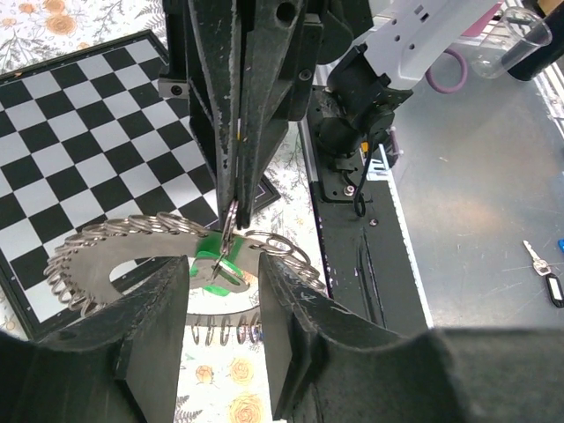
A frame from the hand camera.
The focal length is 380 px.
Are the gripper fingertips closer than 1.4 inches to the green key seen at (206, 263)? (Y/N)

Y.

